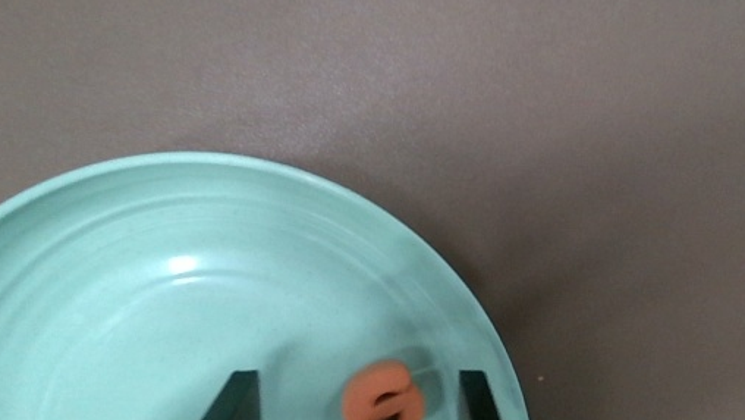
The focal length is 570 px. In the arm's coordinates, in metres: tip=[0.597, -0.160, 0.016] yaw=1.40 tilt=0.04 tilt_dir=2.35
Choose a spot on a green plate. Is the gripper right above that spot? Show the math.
Green plate: at (90, 315)
Going straight down, the gripper lands at: (358, 385)
Offset right in the image ≈ -0.085 m
Offset up in the image ≈ 0.021 m
Image right, in the arm's axes = (cos(yaw), sin(yaw)) = (cos(1.40), sin(1.40)) = (0.170, 0.985)
Image up, in the arm's axes = (-sin(yaw), cos(yaw)) = (-0.985, 0.170)
Move = offset right × image right + offset up × image up = -0.085 × (0.170, 0.985) + 0.021 × (-0.985, 0.170) = (-0.035, -0.080) m
Target = tip + move = (0.597, -0.160) + (-0.035, -0.080) = (0.562, -0.240) m
Length of the move = √((-0.035)² + (-0.080)²) = 0.087 m
Lined up (within 0.02 m)? 0.087 ≥ 0.02, so no
